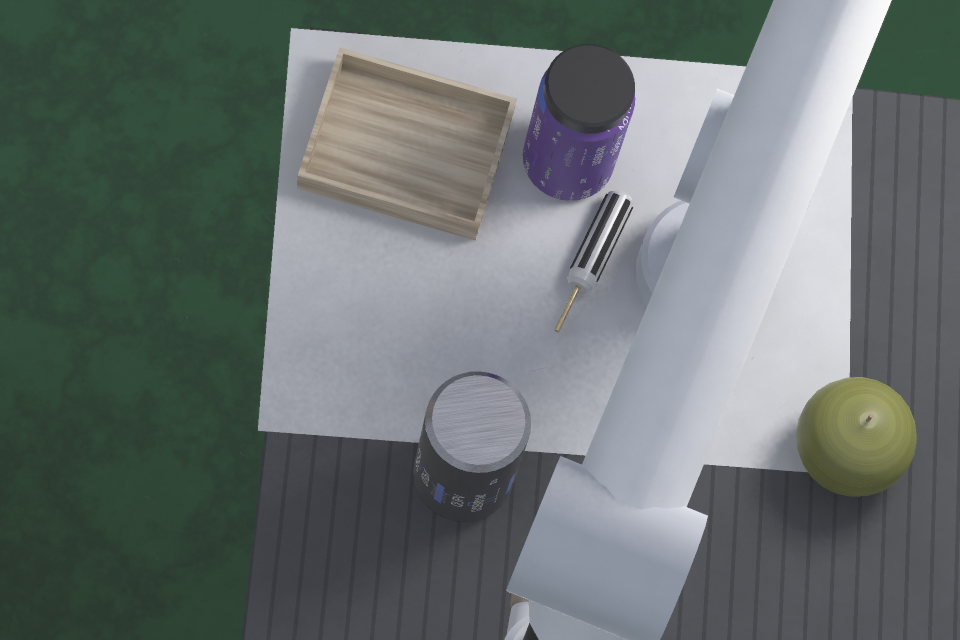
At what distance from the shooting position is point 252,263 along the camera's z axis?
2.86 meters

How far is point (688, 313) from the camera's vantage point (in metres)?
1.40

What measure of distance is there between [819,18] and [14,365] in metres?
1.52

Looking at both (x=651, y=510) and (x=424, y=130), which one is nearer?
(x=651, y=510)

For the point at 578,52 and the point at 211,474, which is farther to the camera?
the point at 211,474

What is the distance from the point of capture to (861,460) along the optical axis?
1849 millimetres

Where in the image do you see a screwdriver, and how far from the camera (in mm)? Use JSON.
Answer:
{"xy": [597, 246], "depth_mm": 1932}

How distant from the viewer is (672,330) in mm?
1400

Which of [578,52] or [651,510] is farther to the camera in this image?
[578,52]

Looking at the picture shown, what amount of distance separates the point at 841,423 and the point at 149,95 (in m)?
1.24

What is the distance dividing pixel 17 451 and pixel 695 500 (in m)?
1.05

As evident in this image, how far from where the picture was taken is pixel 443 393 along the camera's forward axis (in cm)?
178.0

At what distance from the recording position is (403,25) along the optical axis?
2959 millimetres

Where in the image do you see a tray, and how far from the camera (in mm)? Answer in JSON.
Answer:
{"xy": [406, 143], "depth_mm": 1963}

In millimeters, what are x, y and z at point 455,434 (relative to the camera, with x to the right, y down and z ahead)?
(-15, 71, 1772)

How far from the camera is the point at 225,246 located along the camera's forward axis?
2862 mm

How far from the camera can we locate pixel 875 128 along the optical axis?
6.564ft

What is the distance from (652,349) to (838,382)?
1.636 feet

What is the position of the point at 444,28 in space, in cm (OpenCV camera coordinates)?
(-3.7, -30.1, 296.2)
